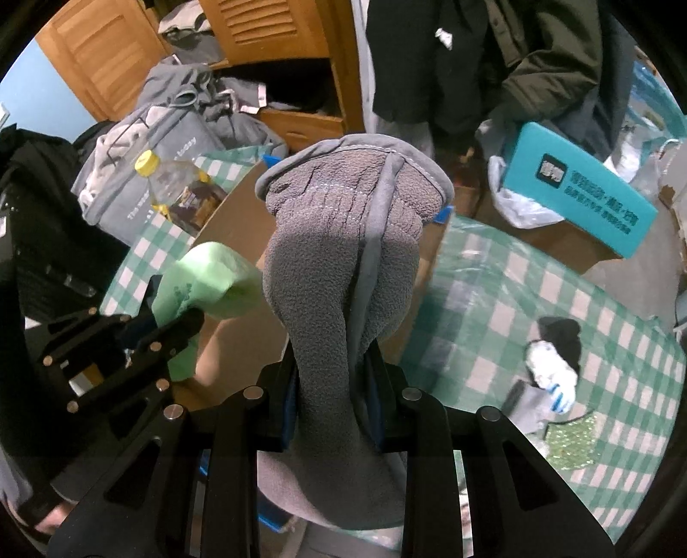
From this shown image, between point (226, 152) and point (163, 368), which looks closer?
point (163, 368)

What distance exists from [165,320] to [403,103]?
0.503m

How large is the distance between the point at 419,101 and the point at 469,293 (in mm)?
372

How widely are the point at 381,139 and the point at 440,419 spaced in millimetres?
111

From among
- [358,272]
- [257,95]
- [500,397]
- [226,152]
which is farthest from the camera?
[257,95]

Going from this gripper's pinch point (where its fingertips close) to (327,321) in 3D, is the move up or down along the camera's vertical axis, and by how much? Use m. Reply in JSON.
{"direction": "up", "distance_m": 0.020}

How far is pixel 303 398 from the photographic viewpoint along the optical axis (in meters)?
0.095

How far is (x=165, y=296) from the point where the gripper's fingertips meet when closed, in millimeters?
118

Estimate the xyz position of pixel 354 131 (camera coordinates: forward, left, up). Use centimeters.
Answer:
(71.5, -6.7, 44.1)

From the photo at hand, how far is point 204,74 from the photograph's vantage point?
1.876 ft

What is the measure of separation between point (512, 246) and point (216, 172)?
51.2 cm

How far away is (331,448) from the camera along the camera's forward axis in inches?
3.59

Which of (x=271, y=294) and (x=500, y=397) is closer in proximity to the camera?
(x=271, y=294)

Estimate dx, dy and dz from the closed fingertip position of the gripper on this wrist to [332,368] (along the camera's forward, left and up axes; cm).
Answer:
(-3.3, 0.1, 0.2)

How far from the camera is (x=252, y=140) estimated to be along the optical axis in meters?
0.775

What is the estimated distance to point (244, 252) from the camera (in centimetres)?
33.0

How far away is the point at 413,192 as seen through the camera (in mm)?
110

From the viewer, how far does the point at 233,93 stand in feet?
2.355

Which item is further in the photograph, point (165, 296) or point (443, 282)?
point (443, 282)

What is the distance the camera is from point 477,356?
25.0 centimetres

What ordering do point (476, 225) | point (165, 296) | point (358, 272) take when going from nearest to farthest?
point (358, 272)
point (165, 296)
point (476, 225)

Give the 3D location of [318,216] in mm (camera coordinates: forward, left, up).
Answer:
(103, 6, 24)

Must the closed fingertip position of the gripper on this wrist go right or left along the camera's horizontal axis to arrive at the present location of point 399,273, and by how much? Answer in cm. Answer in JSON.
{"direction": "right", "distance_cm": 2.6}

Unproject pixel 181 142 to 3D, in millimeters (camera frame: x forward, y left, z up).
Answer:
(464, 335, 300)

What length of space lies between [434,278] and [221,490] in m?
0.298

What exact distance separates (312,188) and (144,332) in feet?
0.432

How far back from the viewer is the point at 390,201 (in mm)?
106
